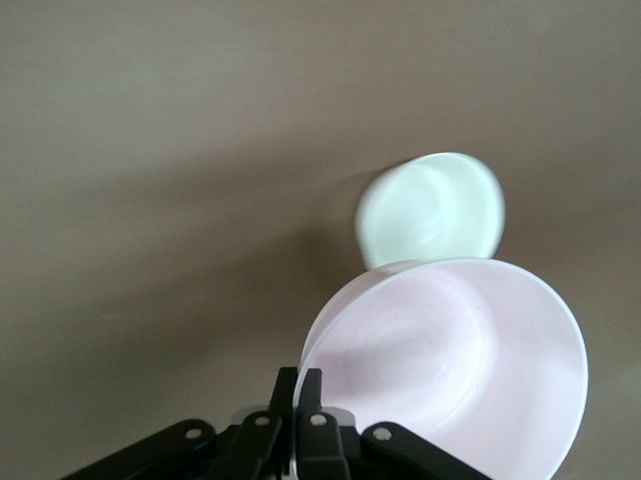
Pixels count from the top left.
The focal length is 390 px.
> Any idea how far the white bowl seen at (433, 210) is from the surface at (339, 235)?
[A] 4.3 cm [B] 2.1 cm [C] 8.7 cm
[C]
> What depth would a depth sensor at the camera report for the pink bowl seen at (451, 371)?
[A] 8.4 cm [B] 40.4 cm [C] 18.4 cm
[C]
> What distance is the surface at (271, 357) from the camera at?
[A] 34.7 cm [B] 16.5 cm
[A]
